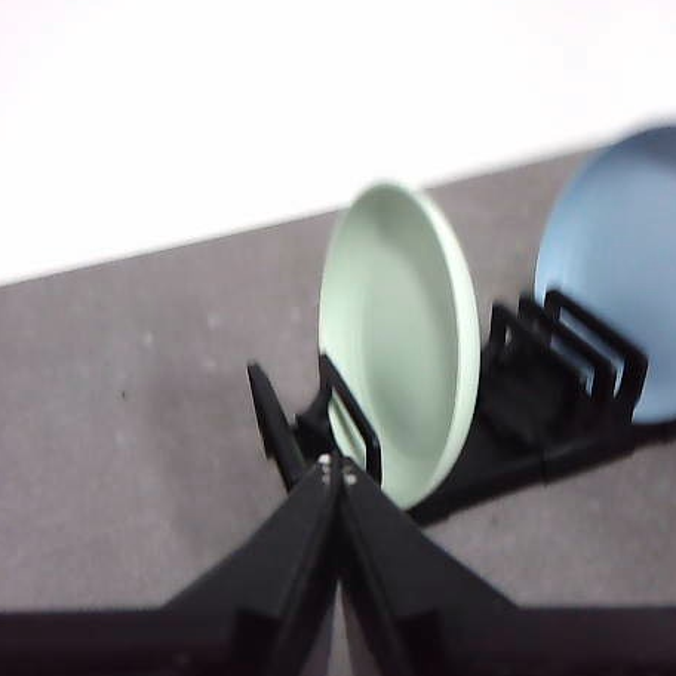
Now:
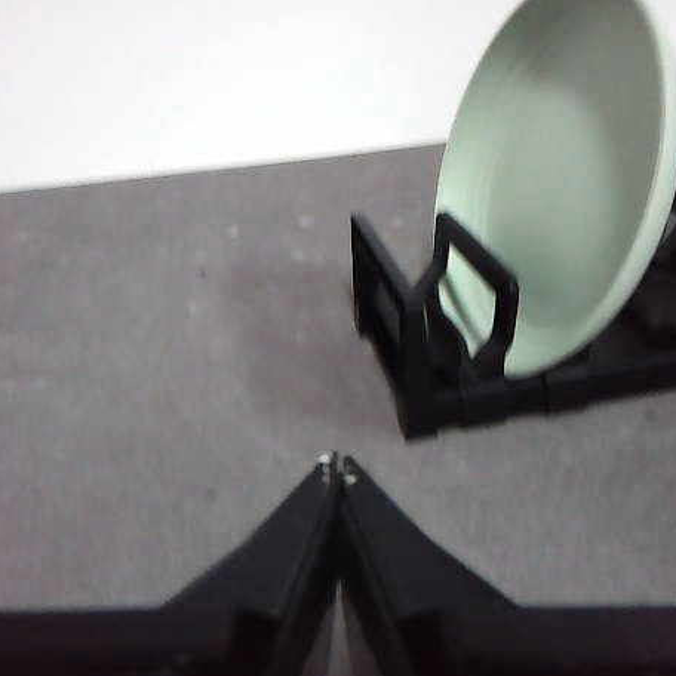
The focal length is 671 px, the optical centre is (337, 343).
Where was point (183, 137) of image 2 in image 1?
[89, 231]
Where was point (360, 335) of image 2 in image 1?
[267, 456]
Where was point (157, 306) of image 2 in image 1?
[87, 439]
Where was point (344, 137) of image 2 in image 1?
[243, 212]
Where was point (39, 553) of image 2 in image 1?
out of view
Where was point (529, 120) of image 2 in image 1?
[384, 280]
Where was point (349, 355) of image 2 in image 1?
[258, 480]
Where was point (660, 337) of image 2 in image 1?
[505, 440]
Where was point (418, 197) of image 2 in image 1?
[313, 283]
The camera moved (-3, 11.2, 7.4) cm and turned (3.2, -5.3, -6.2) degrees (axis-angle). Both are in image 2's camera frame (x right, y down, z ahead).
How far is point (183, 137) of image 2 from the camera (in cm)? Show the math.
Match in image 1: (89, 231)
Lens distortion: small
Without the rotation = (89, 231) rotated by (-3.2, 5.3, 6.2) degrees = (170, 250)
Shift in y = 250 - 137 = 113 px
Pixels from centre = 250 - 343 = -93 px
Depth = (focal length · move down - pixels from centre · move ahead) / shift = (671 · 11.2 - (-93) · 7.4) / 113 = (7515.2 - (-688.2)) / 113 = 8203.4 / 113 = 72.6 cm
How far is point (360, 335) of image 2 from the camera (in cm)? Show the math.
Match in image 1: (267, 456)
Lens distortion: small
Without the rotation = (267, 456) rotated by (-3.2, 5.3, 6.2) degrees = (315, 489)
Shift in y = 489 - 335 = 154 px
Pixels from centre = 489 - 343 = 146 px
Depth = (focal length · move down - pixels from centre · move ahead) / shift = (671 · 11.2 - 146 · 7.4) / 154 = (7515.2 - 1080.4) / 154 = 6434.8 / 154 = 41.8 cm
